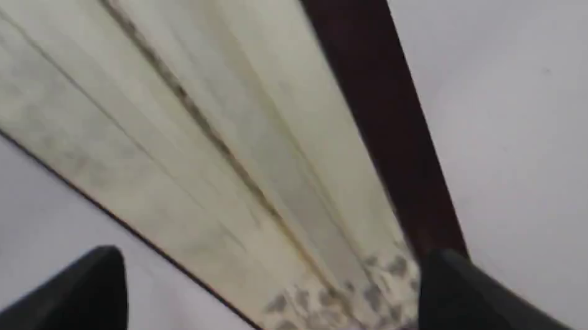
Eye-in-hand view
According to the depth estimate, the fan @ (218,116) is 161 millimeters from the camera.
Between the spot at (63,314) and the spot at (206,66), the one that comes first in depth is the spot at (63,314).
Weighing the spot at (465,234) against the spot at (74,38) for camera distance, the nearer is the spot at (74,38).
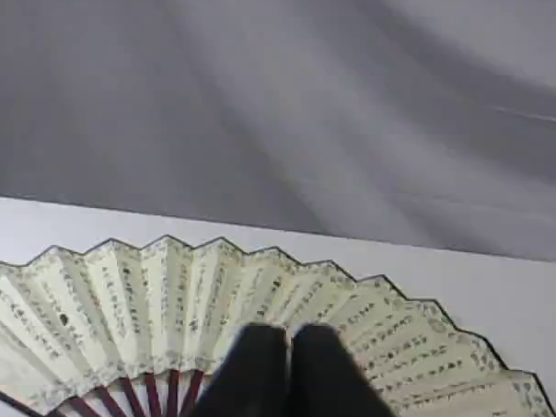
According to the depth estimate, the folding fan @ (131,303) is 740 millimeters from the camera.
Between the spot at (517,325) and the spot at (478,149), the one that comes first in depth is the spot at (517,325).
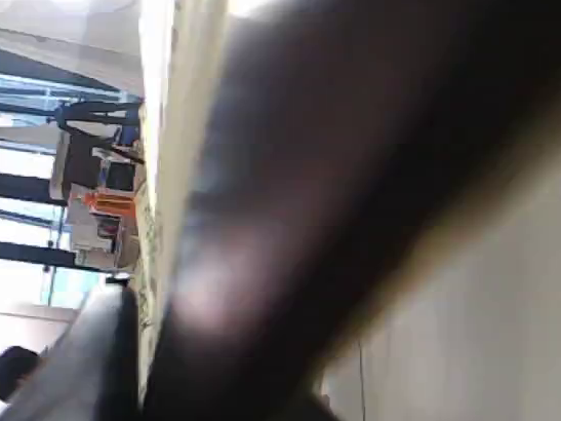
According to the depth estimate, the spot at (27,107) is 4570 millimeters from the camera.
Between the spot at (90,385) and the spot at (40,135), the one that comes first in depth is the spot at (90,385).
